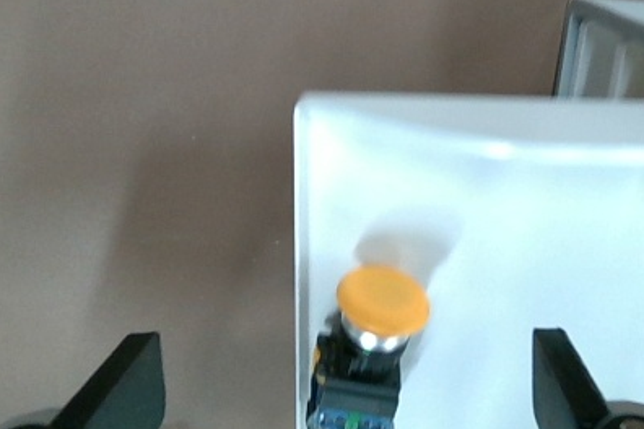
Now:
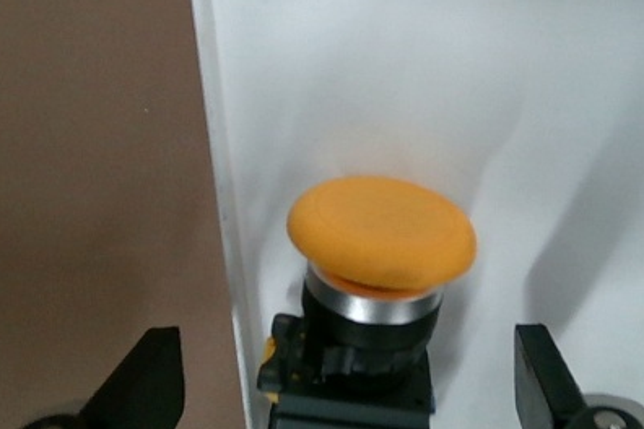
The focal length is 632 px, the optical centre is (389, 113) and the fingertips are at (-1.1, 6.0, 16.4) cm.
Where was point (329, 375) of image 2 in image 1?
[352, 372]
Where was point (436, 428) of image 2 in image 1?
[401, 395]
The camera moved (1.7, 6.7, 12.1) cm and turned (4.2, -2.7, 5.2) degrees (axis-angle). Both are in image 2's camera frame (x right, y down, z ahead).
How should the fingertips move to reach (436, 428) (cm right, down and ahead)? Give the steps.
Match in image 1: (401, 395)
Lens distortion: small, but there's too little parallax to triangulate reliably
Depth by eye ≈ 15.9 cm
Right of the camera = (x - centre x) * depth / focal length = (436 - 389) * 15.9 / 632 = 1.2 cm
Down from the camera = (y - centre y) * depth / focal length = (428 - 113) * 15.9 / 632 = 7.9 cm
Offset = (right, down, depth) - fingertips = (1.2, 7.9, 15.9) - (-1.1, 6.0, 16.4) = (2.3, 1.9, -0.5) cm
Between the fingers? no
